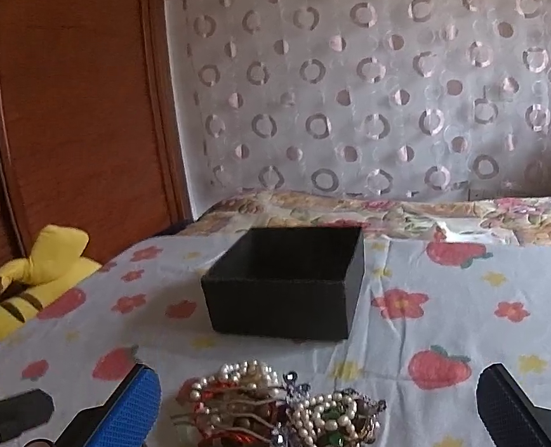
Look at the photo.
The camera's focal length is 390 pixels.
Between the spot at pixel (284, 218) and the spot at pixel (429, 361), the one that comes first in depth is the spot at pixel (429, 361).
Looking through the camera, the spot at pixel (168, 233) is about 1.42 metres away.
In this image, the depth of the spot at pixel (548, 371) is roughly 0.23 metres.
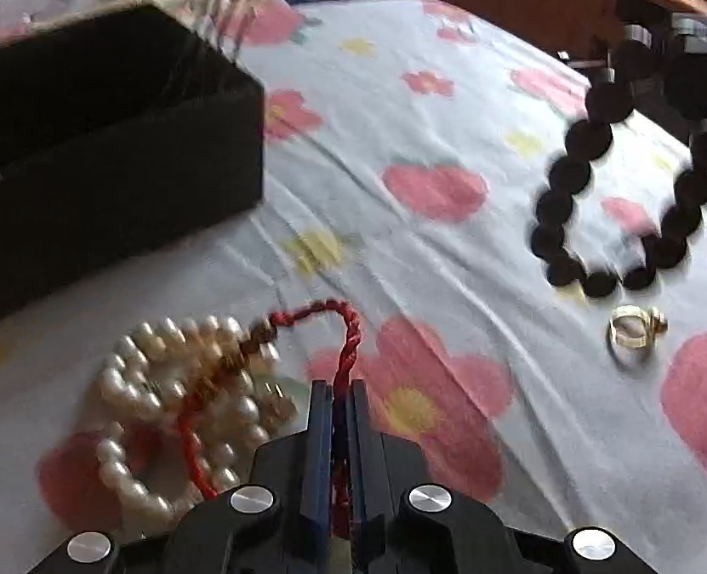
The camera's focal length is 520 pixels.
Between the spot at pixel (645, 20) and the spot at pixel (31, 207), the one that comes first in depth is the spot at pixel (31, 207).
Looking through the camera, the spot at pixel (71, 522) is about 0.12 metres away.
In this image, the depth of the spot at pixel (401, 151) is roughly 0.26 metres.
